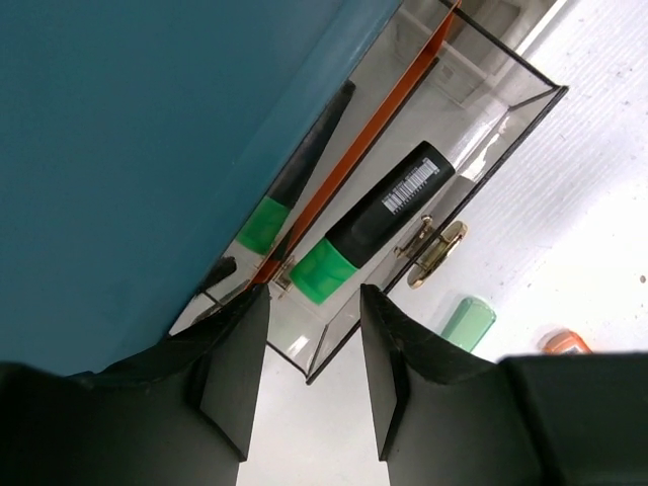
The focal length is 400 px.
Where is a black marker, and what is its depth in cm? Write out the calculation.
Position in the image: (412, 182)
Edges: (303, 291), (440, 154)
Span in the image = sqrt((440 - 303)^2 + (291 - 154)^2) = 194 px
Actual span ≈ 10.4 cm
Distance from the camera = focal length * actual span / span in the image = 400 * 10.4 / 194 = 21.4 cm
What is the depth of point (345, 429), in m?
0.350
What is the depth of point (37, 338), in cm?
9.4
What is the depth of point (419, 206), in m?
0.206
